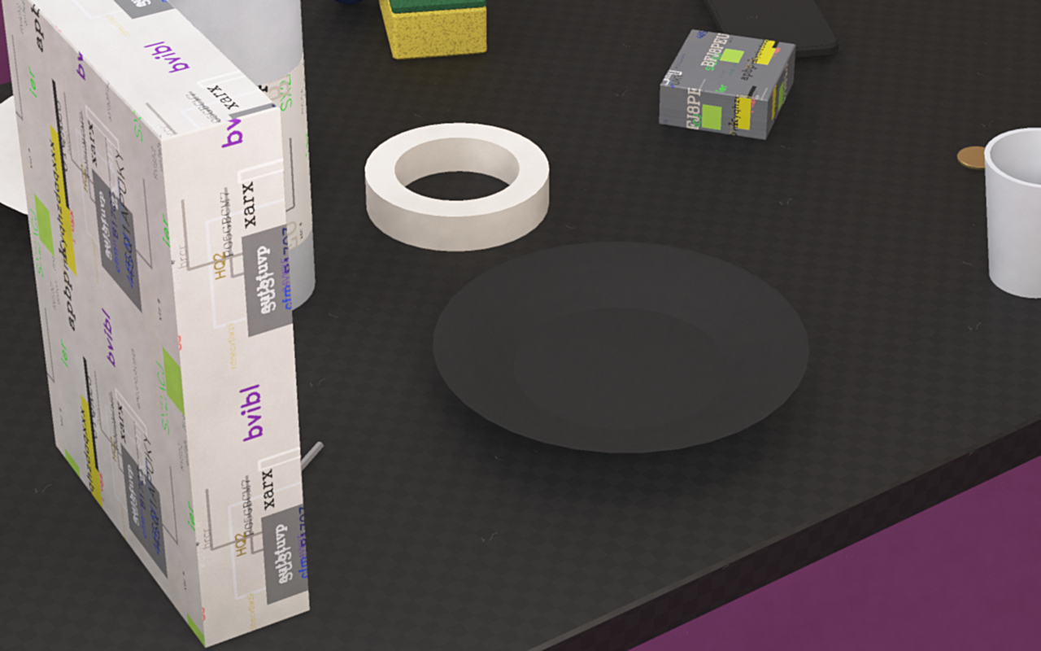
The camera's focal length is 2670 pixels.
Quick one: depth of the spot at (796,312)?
About 1.49 m
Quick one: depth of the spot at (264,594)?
About 1.29 m
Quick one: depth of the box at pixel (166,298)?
About 1.18 m
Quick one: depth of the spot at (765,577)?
About 1.36 m
